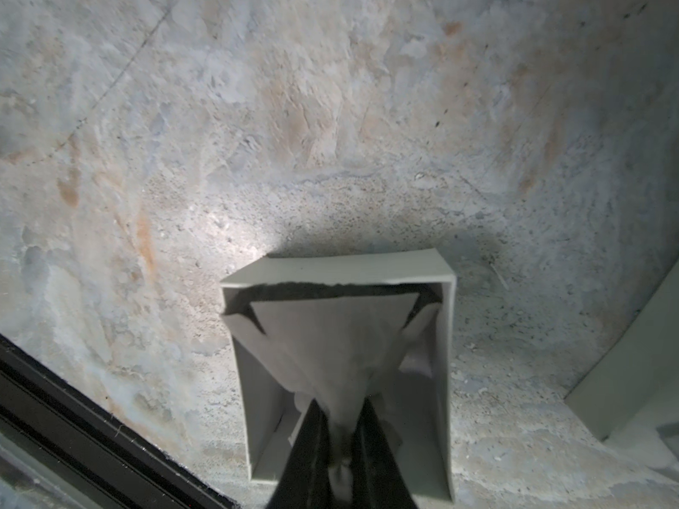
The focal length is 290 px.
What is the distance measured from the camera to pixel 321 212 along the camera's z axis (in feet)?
0.375

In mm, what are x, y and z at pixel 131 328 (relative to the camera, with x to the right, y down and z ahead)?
(-103, 34, 141)

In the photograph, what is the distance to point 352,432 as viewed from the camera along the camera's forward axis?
75mm

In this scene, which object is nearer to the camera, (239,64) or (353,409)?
(353,409)

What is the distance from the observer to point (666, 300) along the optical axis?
0.101 meters

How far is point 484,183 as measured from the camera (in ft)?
0.341

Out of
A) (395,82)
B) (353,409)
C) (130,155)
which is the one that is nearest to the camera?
(353,409)

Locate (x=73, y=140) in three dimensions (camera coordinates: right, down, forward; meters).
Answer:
(-0.118, -0.047, 0.124)

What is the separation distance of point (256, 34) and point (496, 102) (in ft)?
0.291

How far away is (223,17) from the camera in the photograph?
10.5cm

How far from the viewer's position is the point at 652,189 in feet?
0.318

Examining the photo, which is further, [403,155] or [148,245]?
[148,245]

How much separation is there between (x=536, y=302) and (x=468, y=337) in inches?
1.09

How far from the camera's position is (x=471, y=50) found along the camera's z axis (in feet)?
0.315

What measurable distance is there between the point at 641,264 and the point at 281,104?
0.460 feet

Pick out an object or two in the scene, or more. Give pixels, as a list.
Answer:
- white jewelry box (259, 388)

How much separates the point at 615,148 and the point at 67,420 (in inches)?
11.08

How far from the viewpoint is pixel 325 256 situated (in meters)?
0.118
